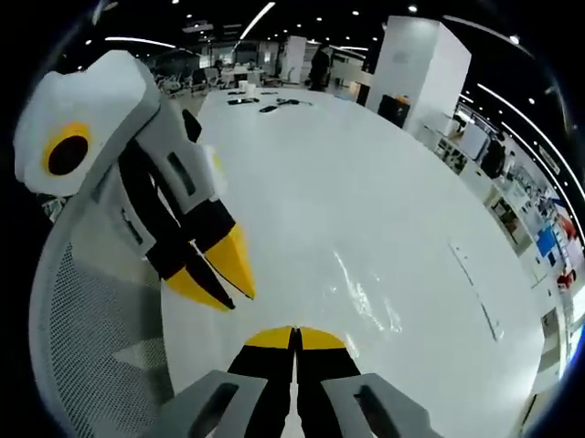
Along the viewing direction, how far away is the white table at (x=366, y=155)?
Maybe 56.2 centimetres.
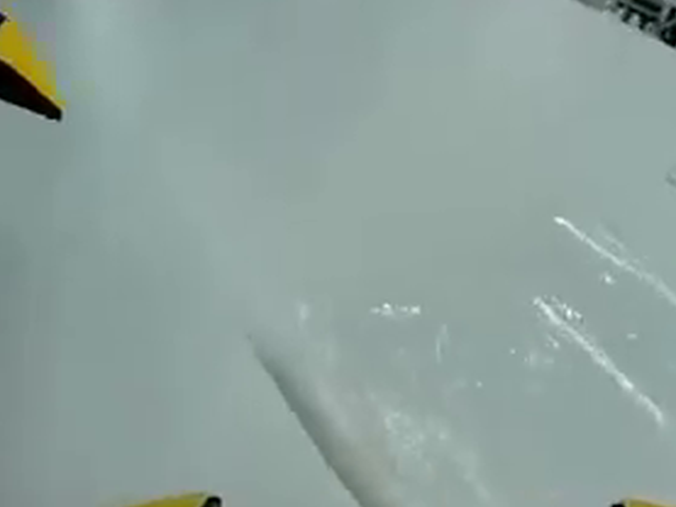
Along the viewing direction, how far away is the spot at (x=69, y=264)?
Maybe 25.5 centimetres.
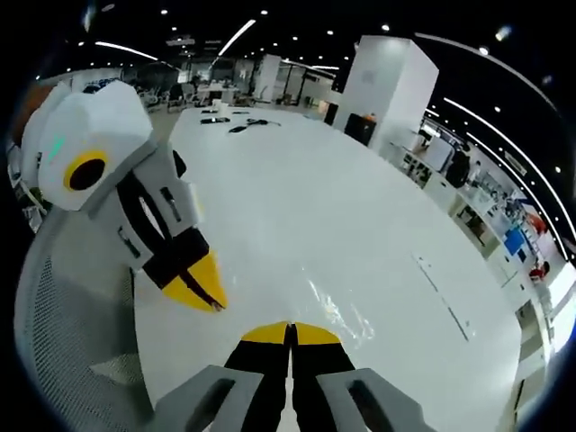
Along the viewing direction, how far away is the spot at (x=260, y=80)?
Maybe 444.5 centimetres.
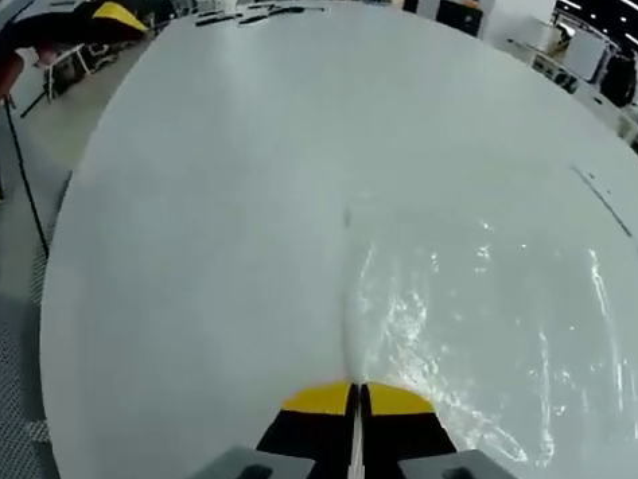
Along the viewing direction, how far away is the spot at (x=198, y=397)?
Maybe 11.4 centimetres.
